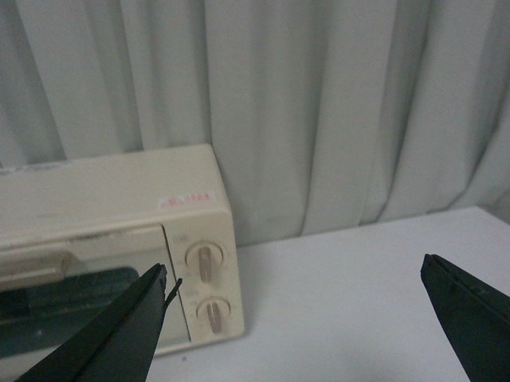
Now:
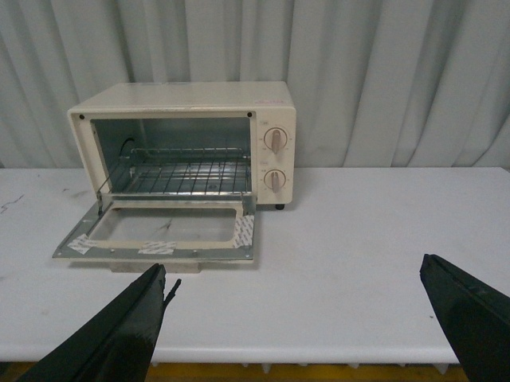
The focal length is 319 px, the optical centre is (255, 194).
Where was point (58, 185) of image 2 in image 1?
out of view
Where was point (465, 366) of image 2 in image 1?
on the gripper
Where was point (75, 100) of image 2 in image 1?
out of view
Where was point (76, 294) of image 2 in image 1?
out of view
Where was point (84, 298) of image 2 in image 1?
out of view
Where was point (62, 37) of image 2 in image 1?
out of view
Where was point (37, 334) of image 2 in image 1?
out of view
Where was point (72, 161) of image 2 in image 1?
out of view
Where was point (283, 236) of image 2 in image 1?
hidden
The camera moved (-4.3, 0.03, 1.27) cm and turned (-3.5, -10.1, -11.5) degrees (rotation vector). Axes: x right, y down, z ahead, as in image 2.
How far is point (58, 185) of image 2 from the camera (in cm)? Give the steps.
Same point in image 1: out of view, so can't triangulate
Estimated depth ≈ 67.7 cm
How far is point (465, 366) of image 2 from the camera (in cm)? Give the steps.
Same point in image 1: it moves with the camera, so can't triangulate
Estimated depth ≈ 8.3 cm
